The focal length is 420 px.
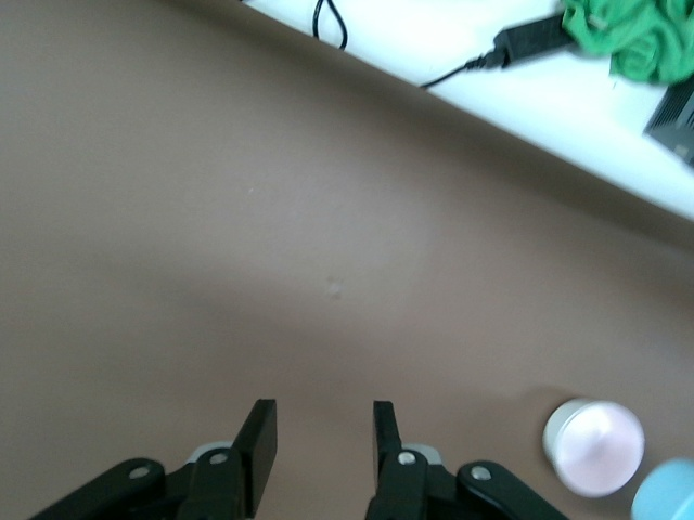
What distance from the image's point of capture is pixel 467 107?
1.799ft

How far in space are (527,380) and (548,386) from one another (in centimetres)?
3.2

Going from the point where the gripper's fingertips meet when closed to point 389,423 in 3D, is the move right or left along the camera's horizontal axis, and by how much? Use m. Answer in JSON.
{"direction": "right", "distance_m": 0.023}

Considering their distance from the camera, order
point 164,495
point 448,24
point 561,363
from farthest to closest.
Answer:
point 561,363
point 448,24
point 164,495

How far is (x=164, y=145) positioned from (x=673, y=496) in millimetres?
747

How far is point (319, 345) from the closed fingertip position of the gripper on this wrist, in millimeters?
378

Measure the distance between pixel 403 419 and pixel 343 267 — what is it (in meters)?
0.220

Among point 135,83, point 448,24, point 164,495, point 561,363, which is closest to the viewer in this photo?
point 164,495

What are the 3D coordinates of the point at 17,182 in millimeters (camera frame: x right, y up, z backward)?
(-389, 96, -487)

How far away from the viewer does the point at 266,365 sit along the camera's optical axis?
0.533 metres

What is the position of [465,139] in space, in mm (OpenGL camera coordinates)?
(150, 163, -544)

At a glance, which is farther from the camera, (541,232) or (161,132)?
(541,232)

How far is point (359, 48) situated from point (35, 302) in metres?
0.501

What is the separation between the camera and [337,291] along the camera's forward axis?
0.538 metres

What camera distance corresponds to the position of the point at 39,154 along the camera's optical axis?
0.488m

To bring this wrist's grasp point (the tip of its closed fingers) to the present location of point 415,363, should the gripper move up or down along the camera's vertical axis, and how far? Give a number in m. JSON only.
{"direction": "down", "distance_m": 0.068}

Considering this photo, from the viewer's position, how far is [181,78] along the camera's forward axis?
0.500 metres

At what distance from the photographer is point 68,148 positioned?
49.1cm

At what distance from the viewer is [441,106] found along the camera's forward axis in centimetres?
53.8

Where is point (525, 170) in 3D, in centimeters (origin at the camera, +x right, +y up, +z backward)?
(23.2, 12.5, -55.6)

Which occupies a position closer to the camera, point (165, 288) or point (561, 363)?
point (165, 288)

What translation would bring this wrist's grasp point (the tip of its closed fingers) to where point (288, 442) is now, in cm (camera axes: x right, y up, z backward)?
(-6.9, -16.8, -37.7)

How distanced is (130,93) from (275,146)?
18.0cm

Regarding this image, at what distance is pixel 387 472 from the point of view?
4.33 inches

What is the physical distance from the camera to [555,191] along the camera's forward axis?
1.845 ft
